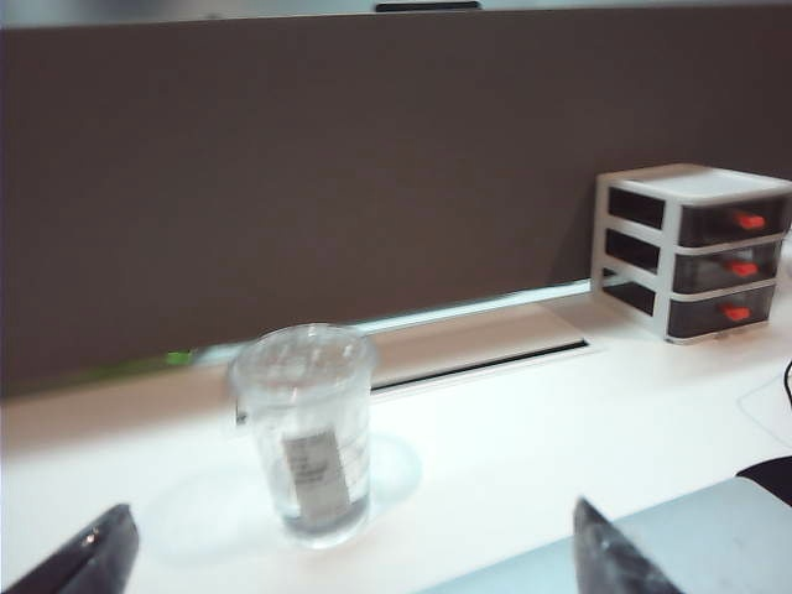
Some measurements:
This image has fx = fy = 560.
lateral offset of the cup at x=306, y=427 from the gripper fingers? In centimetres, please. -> left by 5 cm
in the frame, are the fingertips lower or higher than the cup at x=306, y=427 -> lower
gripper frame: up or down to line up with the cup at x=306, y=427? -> down
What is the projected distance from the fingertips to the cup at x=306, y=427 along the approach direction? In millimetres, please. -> about 188 mm
